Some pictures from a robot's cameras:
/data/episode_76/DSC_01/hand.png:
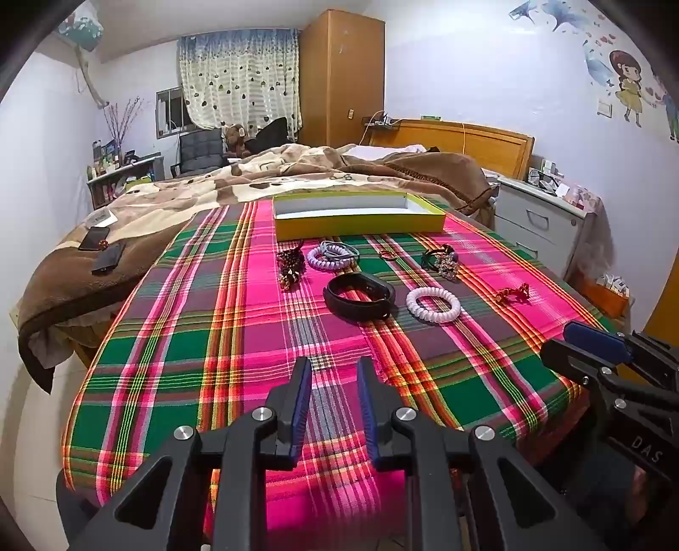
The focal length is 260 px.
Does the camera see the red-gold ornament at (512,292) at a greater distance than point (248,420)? Yes.
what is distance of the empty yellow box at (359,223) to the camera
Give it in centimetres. 37.5
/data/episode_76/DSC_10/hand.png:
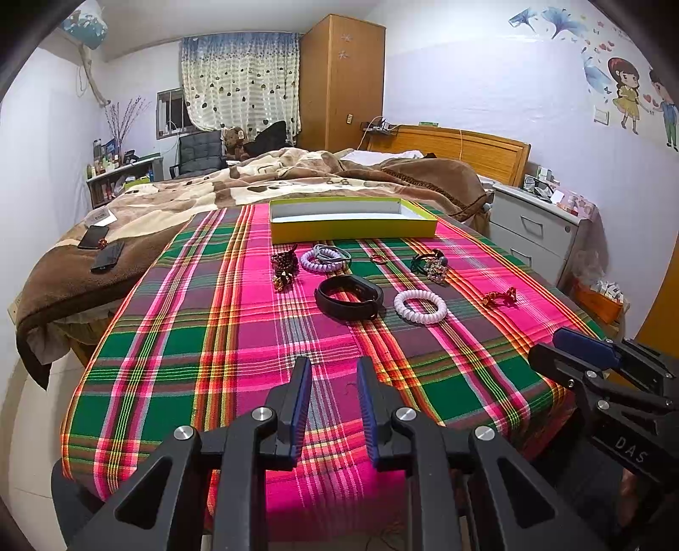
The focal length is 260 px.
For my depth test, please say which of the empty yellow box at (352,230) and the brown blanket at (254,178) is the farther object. brown blanket
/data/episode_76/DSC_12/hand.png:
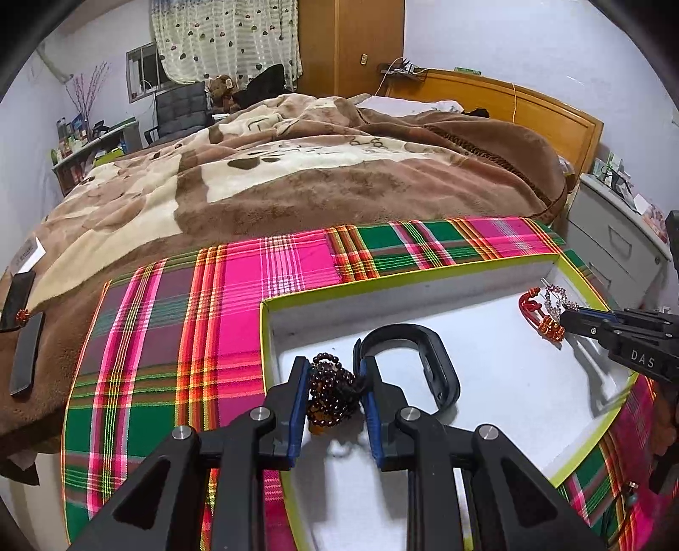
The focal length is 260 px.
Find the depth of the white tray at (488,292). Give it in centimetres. 19.0
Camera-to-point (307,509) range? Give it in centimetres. 9.4
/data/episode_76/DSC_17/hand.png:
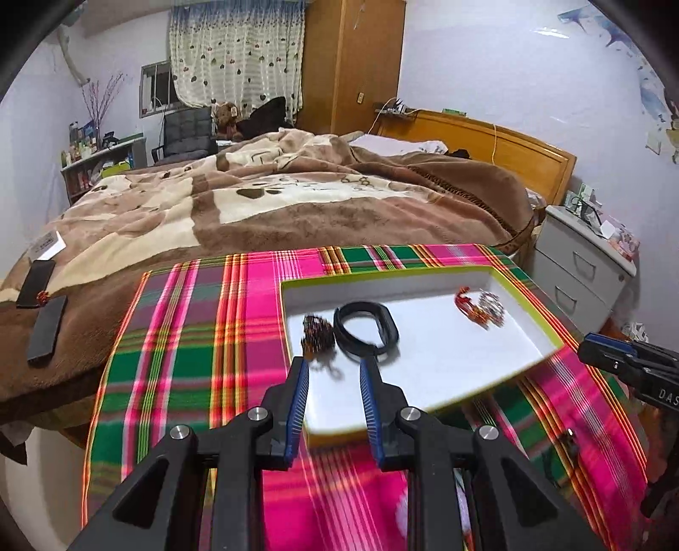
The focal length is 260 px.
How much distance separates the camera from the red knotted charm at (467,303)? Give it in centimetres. 28.0
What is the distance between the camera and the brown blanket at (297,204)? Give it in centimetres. 62.3
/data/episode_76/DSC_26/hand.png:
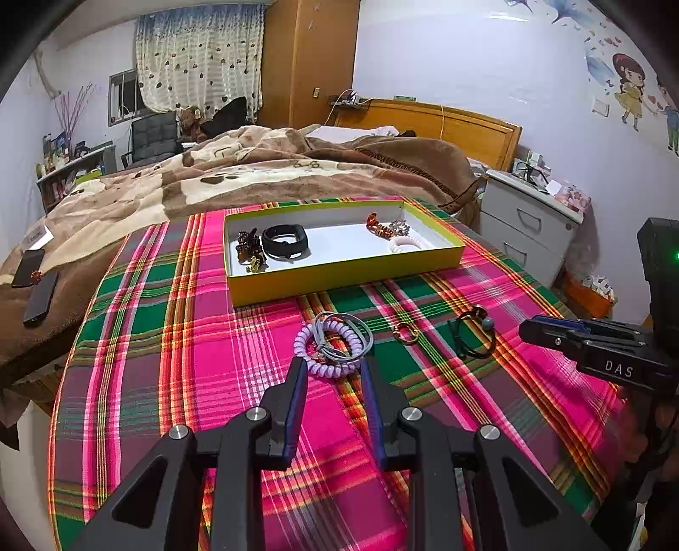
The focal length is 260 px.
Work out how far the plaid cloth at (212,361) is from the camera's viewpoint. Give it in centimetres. 18.0
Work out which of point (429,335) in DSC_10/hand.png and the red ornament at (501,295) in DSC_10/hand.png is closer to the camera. point (429,335) in DSC_10/hand.png
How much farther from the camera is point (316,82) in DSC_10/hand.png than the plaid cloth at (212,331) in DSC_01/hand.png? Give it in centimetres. 156.7
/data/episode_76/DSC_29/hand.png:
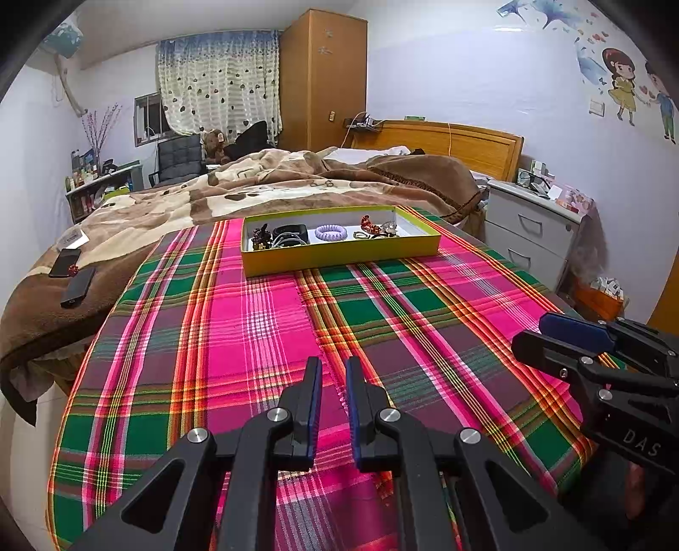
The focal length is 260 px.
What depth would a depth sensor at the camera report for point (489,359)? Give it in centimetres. 20.1
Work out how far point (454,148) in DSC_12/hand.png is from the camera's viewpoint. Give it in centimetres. 68.1
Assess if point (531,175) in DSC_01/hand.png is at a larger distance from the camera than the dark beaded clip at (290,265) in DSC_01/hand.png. Yes.
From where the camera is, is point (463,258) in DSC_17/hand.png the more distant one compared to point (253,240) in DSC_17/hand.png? No.
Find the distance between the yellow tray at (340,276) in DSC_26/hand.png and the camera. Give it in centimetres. 25.1
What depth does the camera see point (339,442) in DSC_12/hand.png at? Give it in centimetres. 12.1
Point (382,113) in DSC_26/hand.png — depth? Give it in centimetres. 147.5
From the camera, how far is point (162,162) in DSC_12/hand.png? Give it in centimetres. 62.2
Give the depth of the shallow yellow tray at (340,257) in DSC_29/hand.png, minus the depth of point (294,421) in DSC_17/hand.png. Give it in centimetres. 24.5
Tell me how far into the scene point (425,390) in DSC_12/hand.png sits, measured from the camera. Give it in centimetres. 14.1
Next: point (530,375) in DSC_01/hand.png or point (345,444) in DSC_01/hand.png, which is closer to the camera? point (345,444) in DSC_01/hand.png
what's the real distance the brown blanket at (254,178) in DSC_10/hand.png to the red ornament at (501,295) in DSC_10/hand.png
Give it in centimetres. 122.2
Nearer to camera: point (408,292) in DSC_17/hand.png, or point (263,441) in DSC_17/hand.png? point (263,441) in DSC_17/hand.png
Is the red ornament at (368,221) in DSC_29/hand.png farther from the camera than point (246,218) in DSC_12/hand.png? Yes.
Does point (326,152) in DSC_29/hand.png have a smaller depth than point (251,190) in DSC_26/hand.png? No.
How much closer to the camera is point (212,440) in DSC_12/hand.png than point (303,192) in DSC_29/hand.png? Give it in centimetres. 80.8
